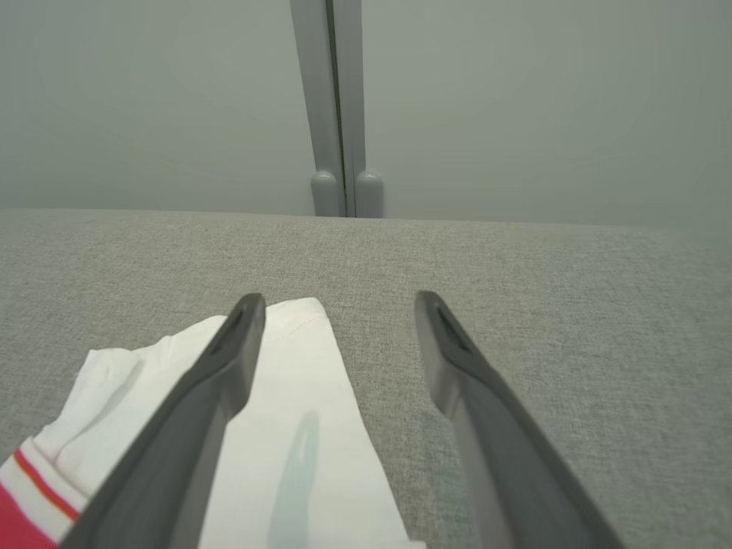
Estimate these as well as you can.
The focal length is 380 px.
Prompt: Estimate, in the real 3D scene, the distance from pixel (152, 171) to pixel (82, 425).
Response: Straight line: 519 millimeters.

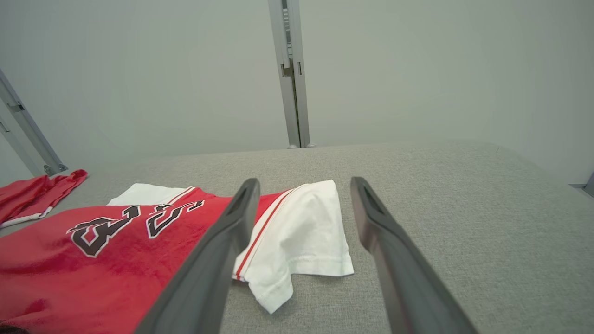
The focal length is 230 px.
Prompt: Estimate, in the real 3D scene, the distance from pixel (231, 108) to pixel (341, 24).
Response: Straight line: 413 millimeters.

